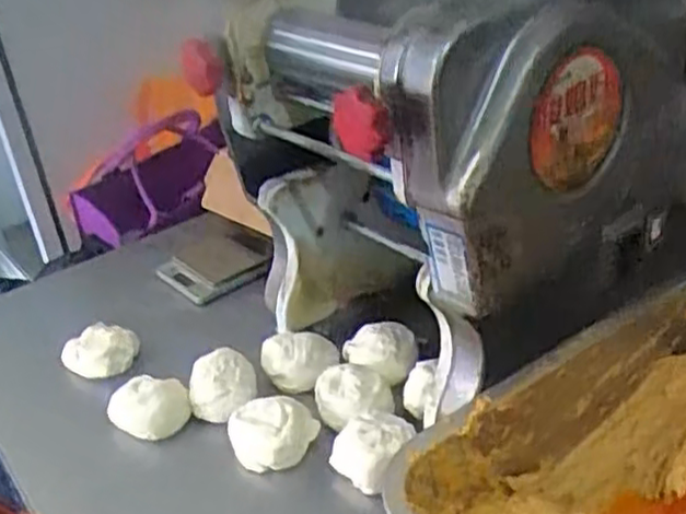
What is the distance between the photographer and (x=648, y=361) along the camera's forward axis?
596 millimetres

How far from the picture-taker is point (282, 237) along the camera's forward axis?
2.474ft

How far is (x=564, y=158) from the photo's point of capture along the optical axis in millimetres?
620

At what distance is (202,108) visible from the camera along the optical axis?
3.602 feet

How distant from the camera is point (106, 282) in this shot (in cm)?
99.6

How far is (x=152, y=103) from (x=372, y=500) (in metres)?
0.778

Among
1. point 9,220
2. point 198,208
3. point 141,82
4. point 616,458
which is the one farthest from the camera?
point 9,220

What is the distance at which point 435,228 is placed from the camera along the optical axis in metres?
0.523

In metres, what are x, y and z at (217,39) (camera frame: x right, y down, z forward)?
(-0.101, -0.174, 0.636)

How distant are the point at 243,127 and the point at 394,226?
192 mm

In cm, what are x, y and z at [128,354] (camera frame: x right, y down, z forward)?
(-21.9, 10.0, 80.7)

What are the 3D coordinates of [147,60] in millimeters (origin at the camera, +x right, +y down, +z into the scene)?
(-290, -291, 1172)

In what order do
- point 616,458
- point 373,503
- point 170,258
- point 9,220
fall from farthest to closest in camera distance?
point 9,220, point 170,258, point 373,503, point 616,458

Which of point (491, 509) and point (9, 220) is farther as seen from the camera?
point (9, 220)

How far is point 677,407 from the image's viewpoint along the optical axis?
57.2cm

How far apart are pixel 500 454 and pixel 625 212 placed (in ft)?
0.728

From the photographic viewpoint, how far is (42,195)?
143.3 centimetres

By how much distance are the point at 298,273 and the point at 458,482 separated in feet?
1.103

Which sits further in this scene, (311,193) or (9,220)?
(9,220)

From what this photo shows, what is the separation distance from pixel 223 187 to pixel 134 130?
26.8cm

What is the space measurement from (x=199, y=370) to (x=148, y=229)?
15.67 inches

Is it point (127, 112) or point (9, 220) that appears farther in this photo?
point (9, 220)

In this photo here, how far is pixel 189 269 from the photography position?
3.043 feet
